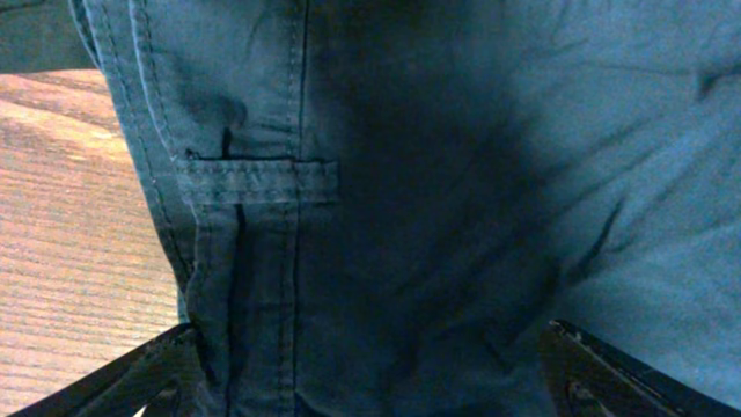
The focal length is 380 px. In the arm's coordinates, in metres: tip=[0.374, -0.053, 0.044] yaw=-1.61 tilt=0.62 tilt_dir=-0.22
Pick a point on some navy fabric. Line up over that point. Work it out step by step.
Navy fabric: pixel (438, 169)
Going straight down, the gripper lands at: (354, 316)
Offset right in the picture ≈ 0.032 m
Offset up in the picture ≈ 0.057 m
Picture right, in the arm's axes = (cos(yaw), sin(yaw)) = (cos(-1.61), sin(-1.61)) = (-0.039, -0.999)
Picture up, in the arm's axes = (-sin(yaw), cos(yaw)) = (0.999, -0.039)
Move = offset right · picture right + offset up · picture up = 0.032 · (-0.039, -0.999) + 0.057 · (0.999, -0.039) = (0.056, -0.034) m
Target = tip + move = (0.374, -0.053) + (0.056, -0.034) = (0.430, -0.087) m
Length of the move = √(0.056² + (-0.034)²) = 0.066 m
Already lined up (within 0.02 m)? 0.066 ≥ 0.02, so no
